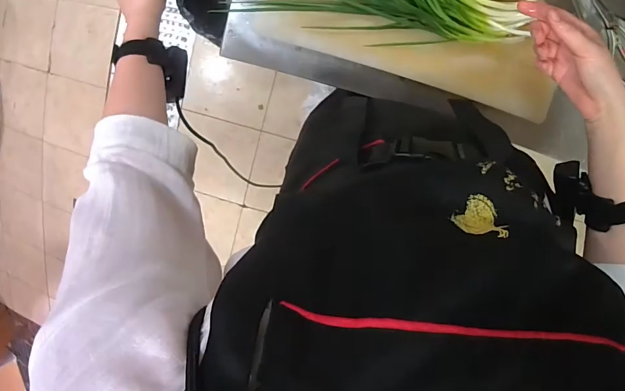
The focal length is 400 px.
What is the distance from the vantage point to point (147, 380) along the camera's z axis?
150 millimetres

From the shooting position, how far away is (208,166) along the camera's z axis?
1.416 meters

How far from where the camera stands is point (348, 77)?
536 millimetres

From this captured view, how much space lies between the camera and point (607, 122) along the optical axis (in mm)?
302

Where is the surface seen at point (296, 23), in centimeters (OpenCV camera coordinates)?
(-1.9, -22.2, 48.6)

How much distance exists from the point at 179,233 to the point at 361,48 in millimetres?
345

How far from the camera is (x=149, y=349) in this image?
6.39 inches

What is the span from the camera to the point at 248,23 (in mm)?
497

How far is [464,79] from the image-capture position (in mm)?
494

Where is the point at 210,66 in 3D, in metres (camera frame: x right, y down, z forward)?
(-0.347, -0.437, 1.293)

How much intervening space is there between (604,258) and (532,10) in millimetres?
262

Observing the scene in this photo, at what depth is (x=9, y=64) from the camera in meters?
1.228

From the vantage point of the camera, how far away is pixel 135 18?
16.04 inches

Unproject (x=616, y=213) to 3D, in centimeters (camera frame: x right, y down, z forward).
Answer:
(30.1, 3.0, 31.4)
